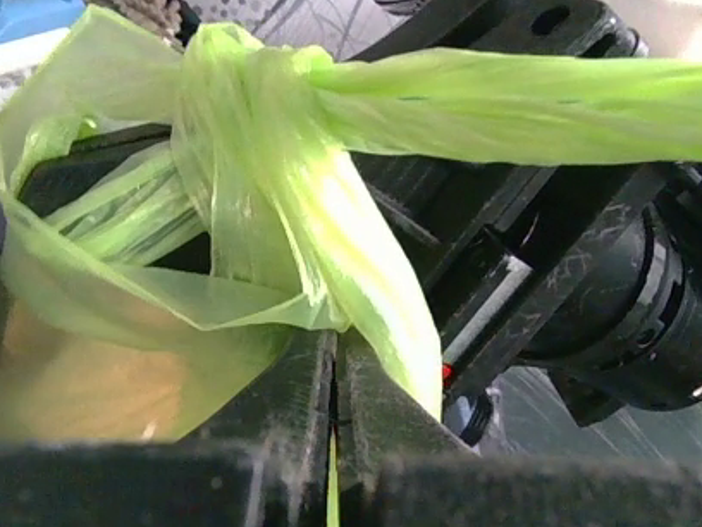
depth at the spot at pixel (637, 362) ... 21 centimeters
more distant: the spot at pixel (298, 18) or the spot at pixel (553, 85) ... The spot at pixel (298, 18)
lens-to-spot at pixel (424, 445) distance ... 8 centimeters
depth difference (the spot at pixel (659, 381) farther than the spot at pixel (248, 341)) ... 9 centimeters
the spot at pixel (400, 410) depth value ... 9 centimeters
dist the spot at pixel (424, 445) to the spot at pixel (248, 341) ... 6 centimeters
